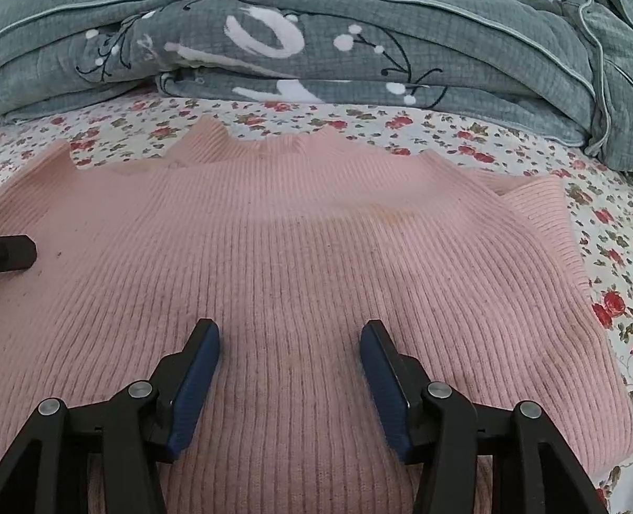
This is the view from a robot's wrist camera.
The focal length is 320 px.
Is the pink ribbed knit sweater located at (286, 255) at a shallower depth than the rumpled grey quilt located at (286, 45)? yes
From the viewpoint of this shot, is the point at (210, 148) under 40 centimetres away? yes
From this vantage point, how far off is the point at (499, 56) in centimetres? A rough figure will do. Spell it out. twenty-eight centimetres
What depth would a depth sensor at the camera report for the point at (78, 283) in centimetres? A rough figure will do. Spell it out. thirteen centimetres
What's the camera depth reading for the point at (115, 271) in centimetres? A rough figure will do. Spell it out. fourteen centimetres
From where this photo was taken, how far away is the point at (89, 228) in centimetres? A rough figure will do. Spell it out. sixteen centimetres
